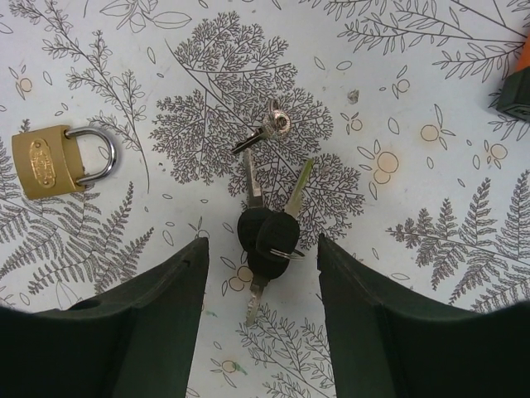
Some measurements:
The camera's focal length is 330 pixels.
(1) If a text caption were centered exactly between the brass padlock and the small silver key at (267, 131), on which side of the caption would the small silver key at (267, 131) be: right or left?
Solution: right
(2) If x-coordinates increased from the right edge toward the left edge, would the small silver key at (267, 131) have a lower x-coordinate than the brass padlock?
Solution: yes
